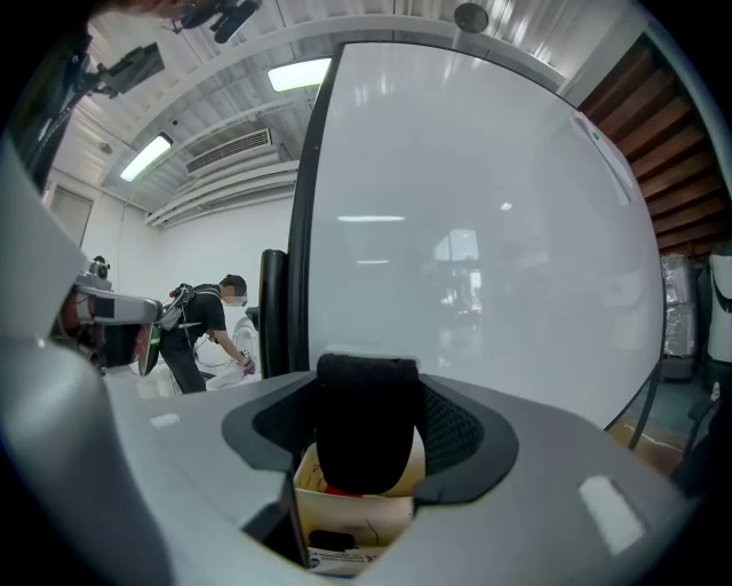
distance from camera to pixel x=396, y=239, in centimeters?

13.7 cm

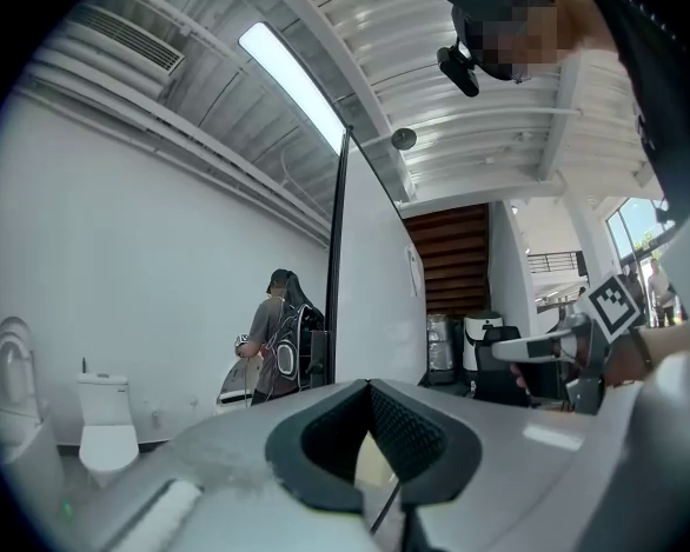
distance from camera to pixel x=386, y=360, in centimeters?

49.3 cm

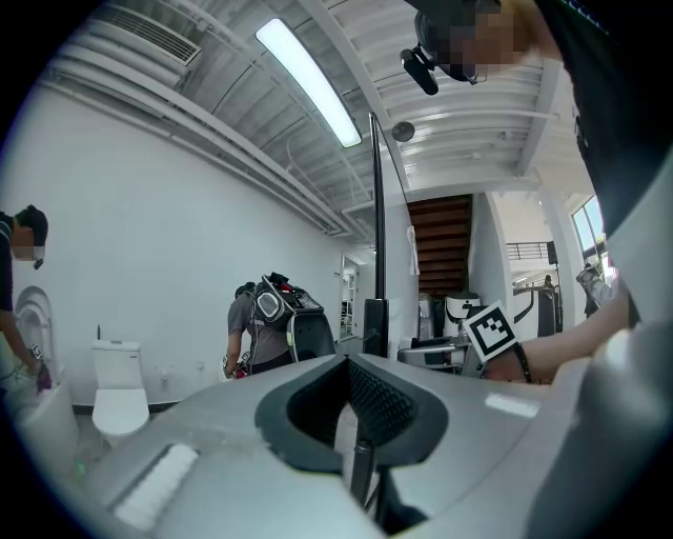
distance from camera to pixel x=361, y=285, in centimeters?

386.7 cm

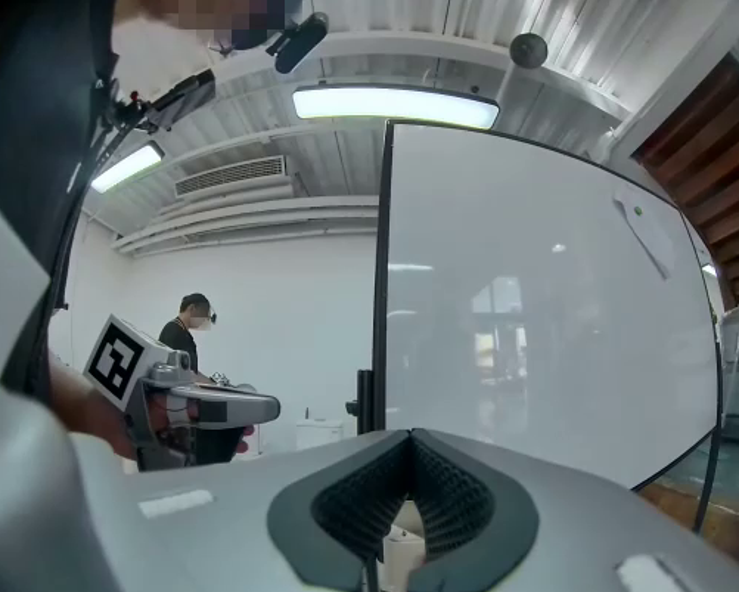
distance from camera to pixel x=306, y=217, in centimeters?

228.0 cm

